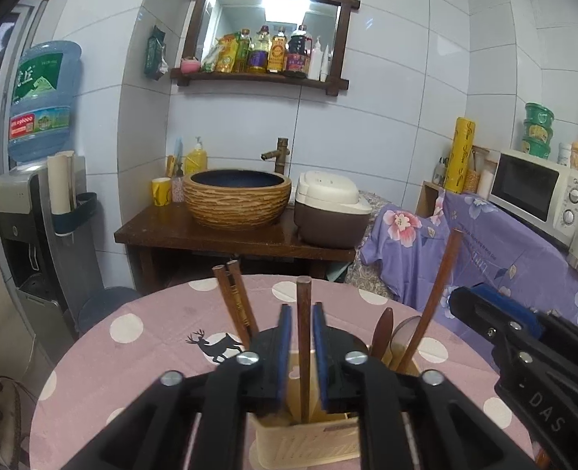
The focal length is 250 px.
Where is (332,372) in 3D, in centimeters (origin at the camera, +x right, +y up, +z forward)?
(1.4, -4.5, 7.2)

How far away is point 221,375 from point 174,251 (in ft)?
3.111

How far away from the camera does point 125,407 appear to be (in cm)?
21.7

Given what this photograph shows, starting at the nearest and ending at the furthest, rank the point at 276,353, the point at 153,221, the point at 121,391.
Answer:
1. the point at 276,353
2. the point at 121,391
3. the point at 153,221

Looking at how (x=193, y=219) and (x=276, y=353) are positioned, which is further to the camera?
(x=193, y=219)

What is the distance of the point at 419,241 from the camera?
720 mm

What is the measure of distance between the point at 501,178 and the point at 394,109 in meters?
0.581

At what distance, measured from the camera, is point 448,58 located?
86.4cm

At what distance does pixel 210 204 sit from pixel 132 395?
22.08 inches

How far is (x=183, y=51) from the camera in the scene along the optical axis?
2.674 feet

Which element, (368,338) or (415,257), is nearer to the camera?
(368,338)

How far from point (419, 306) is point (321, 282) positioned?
1.286ft

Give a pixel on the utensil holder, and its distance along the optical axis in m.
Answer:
[306, 442], 0.141 m

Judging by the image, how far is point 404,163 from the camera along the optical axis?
1111mm

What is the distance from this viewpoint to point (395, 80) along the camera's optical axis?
0.940m

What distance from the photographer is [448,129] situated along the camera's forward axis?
1.033m

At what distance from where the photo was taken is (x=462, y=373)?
0.313 metres

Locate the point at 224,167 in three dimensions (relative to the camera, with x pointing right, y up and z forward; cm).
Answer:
(-29.3, 30.4, 107.6)
